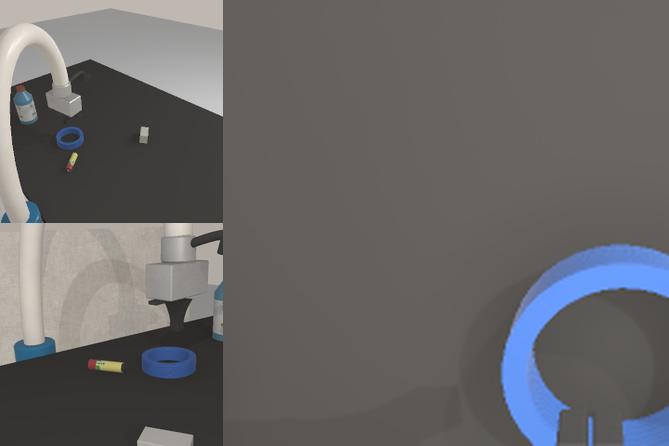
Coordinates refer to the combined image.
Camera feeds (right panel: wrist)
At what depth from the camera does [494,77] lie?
0.186 m

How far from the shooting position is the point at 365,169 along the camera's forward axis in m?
0.210

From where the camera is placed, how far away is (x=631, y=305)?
0.192 m

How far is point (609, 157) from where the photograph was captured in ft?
0.591

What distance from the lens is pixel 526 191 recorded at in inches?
7.61
